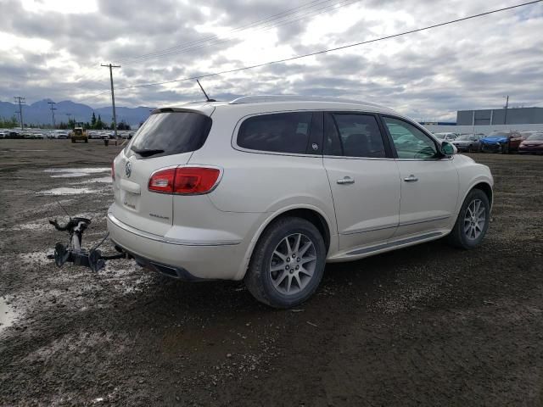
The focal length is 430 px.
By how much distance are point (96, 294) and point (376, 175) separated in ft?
9.58

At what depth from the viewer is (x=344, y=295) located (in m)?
4.04

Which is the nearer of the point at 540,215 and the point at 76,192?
the point at 540,215

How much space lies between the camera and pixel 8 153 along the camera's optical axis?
1040 inches

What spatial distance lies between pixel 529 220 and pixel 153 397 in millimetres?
6984

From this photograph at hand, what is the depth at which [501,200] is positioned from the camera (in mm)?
9414

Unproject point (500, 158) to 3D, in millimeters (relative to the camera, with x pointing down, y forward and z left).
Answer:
(-2637, 24797, -13284)

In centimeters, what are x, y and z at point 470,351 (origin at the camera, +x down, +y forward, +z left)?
(106, 304, -142)

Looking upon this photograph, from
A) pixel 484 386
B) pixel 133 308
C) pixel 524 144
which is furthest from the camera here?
pixel 524 144

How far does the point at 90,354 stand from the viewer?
9.89 ft

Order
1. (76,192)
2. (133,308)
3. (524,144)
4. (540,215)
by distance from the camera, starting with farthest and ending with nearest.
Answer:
1. (524,144)
2. (76,192)
3. (540,215)
4. (133,308)

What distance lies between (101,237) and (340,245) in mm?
3662

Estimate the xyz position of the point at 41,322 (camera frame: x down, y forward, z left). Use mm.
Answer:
(971, 3479, 1870)

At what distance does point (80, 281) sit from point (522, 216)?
7183 mm

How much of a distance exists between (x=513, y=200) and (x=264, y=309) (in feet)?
25.9

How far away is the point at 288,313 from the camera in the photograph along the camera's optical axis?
144 inches

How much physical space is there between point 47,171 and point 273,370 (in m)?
15.0

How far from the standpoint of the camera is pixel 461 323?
11.3ft

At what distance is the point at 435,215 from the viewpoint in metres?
4.88

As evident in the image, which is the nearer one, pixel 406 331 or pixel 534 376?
pixel 534 376

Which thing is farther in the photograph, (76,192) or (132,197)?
(76,192)

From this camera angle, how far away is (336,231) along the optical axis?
391 cm

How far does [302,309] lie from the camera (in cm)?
373
